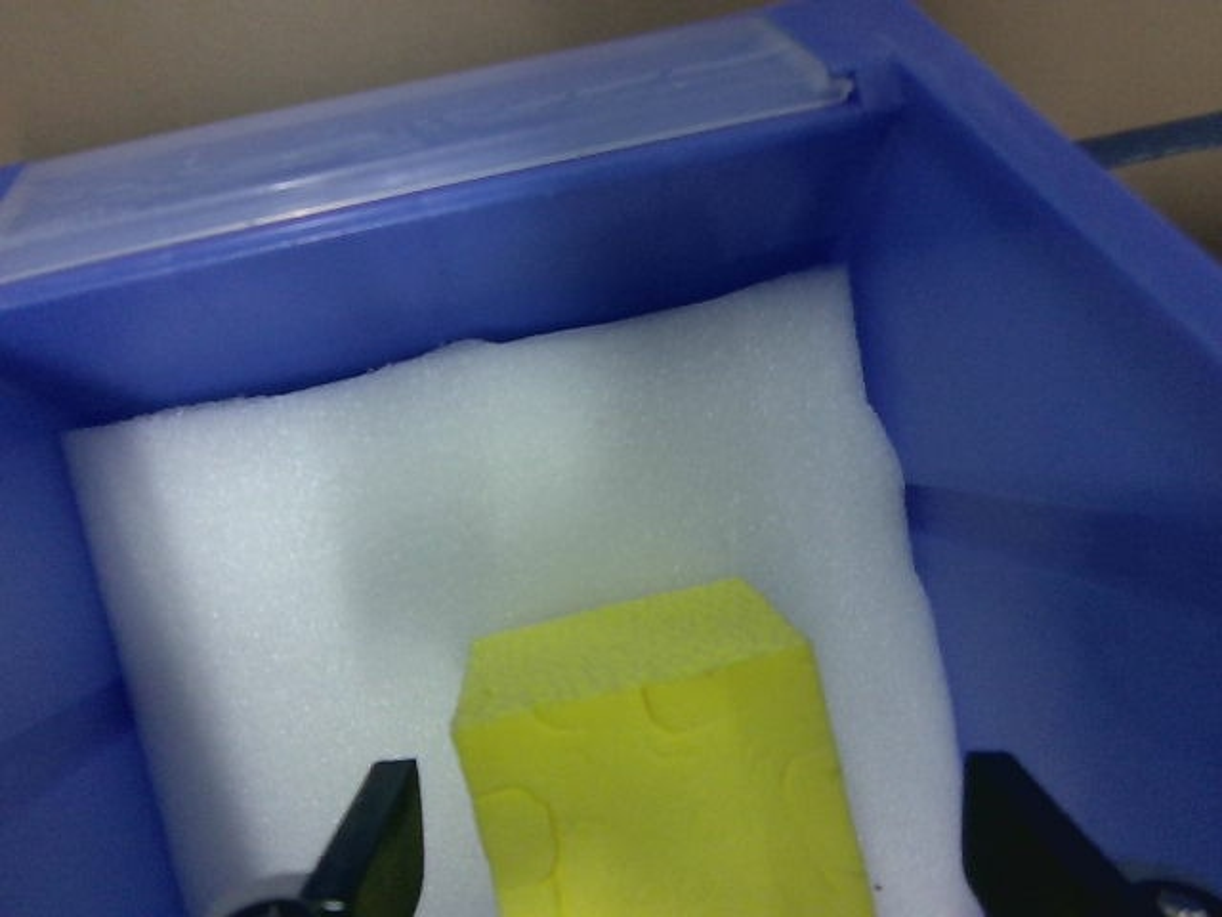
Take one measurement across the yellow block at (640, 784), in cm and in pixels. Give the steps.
True size ≈ 5.4 cm
Edge pixels: (477, 823), (832, 739)
Size in the image = √((832 - 477)² + (823 - 739)²) = 365 px
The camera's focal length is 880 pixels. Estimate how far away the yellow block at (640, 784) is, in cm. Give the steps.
Distance from the camera = focal length × true size / size in the image = 880 × 5.4 / 365 = 13.0 cm
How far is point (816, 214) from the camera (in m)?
0.179
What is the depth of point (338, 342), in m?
0.182
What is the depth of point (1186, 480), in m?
0.117
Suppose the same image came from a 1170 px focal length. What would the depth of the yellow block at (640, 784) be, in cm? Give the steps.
Distance from the camera = focal length × true size / size in the image = 1170 × 5.4 / 365 = 17.3 cm
